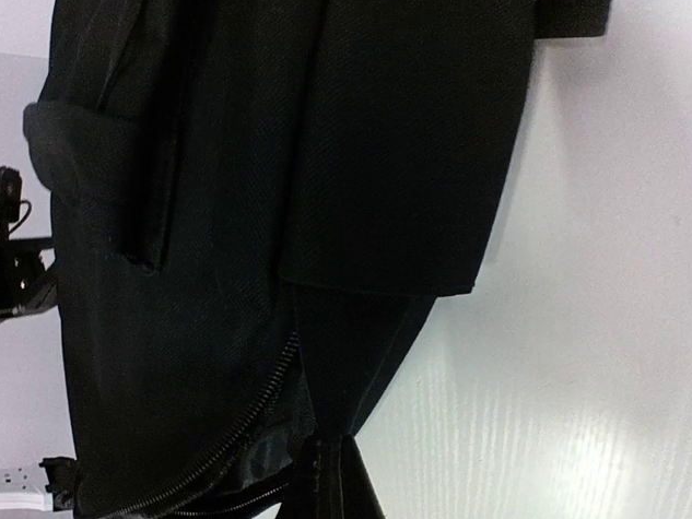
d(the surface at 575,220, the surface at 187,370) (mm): 168
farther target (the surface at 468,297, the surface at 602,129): surface at 468,297
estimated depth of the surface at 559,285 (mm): 124
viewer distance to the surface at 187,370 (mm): 150
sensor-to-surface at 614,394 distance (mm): 108
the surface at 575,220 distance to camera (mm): 119
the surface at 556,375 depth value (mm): 123
